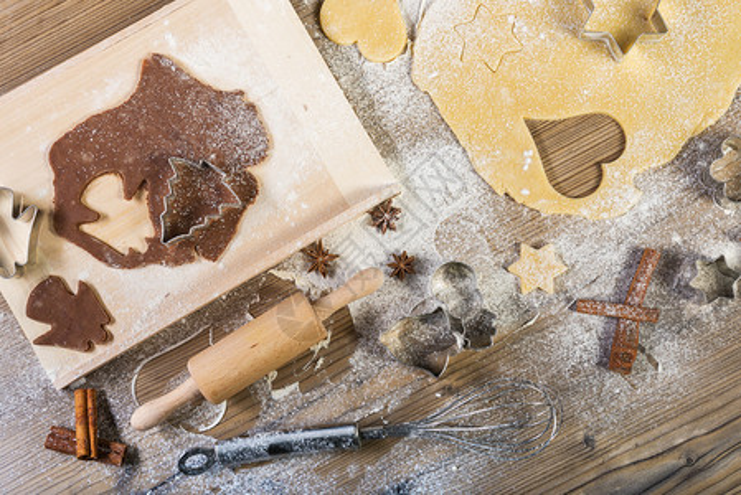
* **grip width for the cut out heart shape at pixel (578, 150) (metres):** 0.073
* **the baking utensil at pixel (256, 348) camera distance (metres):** 0.577
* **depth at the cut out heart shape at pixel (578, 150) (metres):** 0.634
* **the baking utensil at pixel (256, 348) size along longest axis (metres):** 0.225
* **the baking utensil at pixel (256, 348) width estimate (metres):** 0.039
